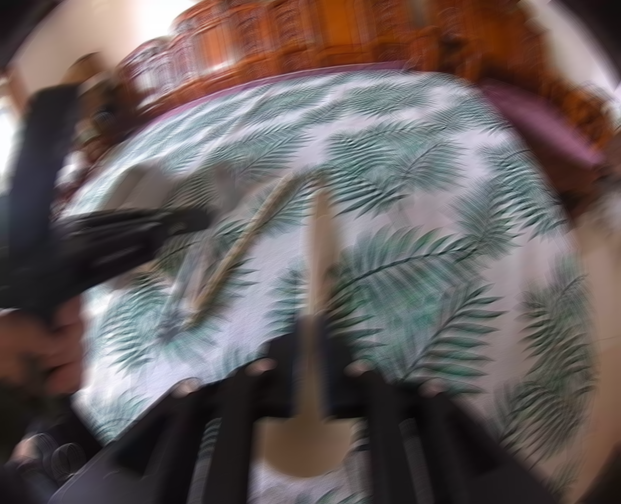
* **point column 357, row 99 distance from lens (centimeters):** 35.9
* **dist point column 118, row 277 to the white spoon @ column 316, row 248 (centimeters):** 27.3
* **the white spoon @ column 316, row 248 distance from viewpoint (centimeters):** 14.0
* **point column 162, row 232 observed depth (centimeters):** 11.4
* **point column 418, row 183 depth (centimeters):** 22.0
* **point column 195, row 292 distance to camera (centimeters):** 20.6
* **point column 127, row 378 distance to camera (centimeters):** 17.0
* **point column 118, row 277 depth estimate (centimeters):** 23.9
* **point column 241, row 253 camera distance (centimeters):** 21.8
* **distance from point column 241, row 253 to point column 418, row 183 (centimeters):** 19.1
